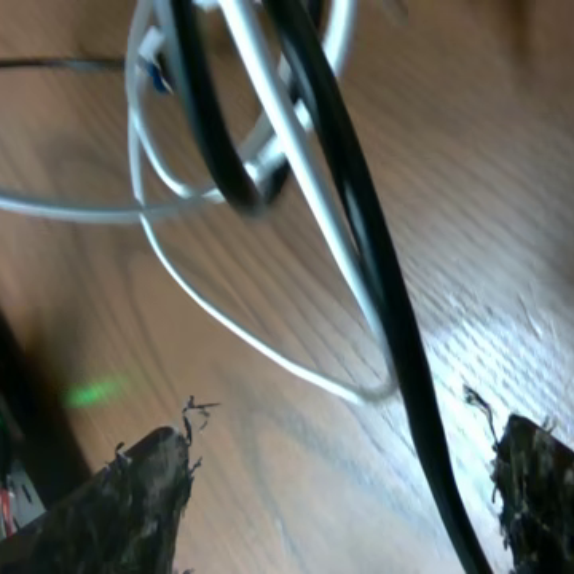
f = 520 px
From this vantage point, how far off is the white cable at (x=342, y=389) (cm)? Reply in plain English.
Maybe 18.7 cm.
